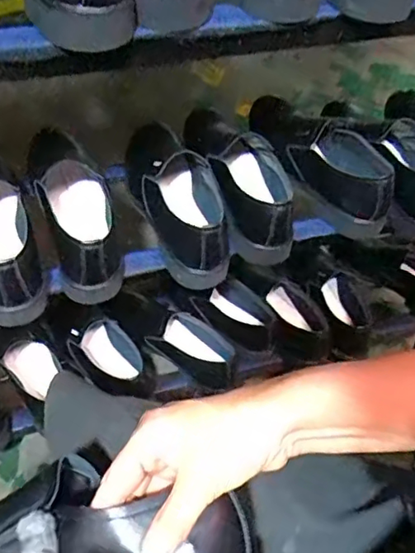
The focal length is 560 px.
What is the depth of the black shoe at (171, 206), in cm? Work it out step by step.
Edge pixels: (143, 125), (221, 282)
True span across the line of sight ≈ 22.0 cm
Span in the image = √((221 - 143)² + (282 - 125)²) = 175 px
Depth = focal length · true span / span in the image = 560 · 22.0 / 175 = 70.4 cm
